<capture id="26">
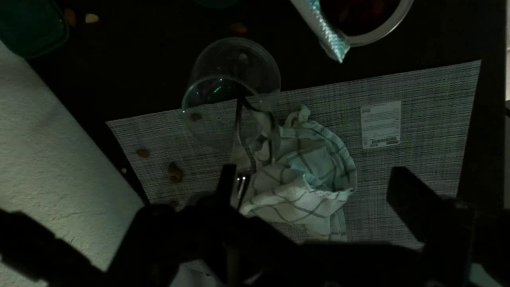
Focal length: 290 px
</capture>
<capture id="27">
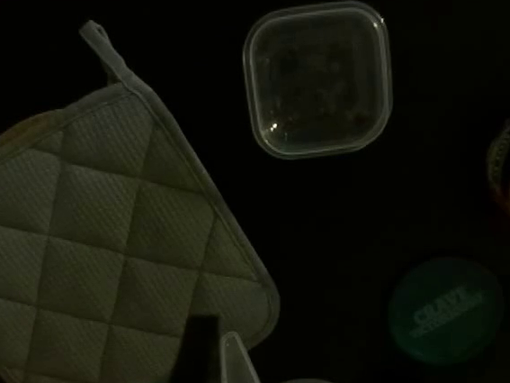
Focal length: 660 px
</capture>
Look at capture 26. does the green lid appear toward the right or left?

left

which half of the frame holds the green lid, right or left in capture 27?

right

